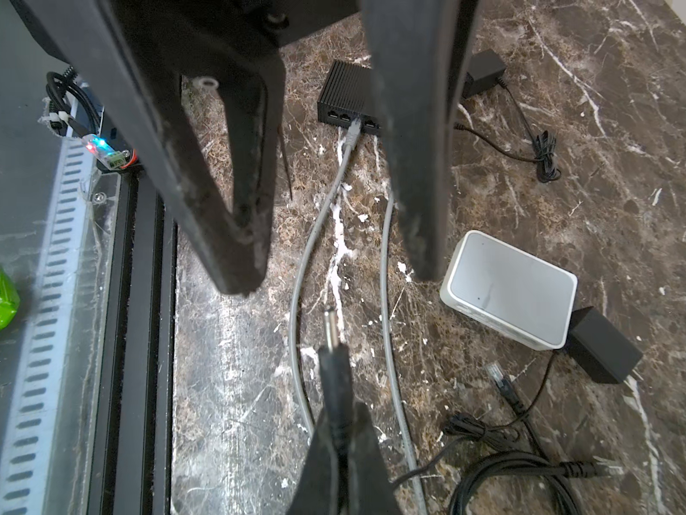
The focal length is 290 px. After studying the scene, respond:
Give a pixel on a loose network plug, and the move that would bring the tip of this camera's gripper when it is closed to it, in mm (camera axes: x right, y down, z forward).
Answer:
(501,379), offset (135, 47, 149)

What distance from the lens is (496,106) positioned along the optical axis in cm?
35.3

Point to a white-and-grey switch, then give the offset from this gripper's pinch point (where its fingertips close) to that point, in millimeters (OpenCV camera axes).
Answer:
(507, 286), offset (147, -26, 162)

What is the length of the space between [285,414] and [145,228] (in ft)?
0.731

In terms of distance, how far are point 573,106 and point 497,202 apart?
17.5 centimetres

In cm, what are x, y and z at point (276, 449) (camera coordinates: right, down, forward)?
(-5.3, 14.4, 23.2)

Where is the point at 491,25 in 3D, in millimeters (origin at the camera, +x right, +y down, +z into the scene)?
(209, -306, 401)

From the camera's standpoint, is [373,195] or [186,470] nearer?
[186,470]

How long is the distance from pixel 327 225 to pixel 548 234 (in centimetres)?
22.9

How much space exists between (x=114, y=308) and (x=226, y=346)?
0.365 ft

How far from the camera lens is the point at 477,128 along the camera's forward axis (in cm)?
34.1

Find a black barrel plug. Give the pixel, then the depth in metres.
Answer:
(336, 370), 0.073 metres

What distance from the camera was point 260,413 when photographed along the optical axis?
9.49 inches

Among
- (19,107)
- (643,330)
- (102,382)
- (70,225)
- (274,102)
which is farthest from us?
(19,107)

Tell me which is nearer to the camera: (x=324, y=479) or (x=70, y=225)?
(x=324, y=479)

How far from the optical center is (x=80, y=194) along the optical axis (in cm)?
30.4

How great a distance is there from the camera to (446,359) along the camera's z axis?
10.12 inches

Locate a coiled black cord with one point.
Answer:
[512, 472]

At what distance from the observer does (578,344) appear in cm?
24.2

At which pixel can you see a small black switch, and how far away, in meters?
[342,100], 0.319 meters

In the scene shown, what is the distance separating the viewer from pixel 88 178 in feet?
1.017

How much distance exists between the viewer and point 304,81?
1.190 feet
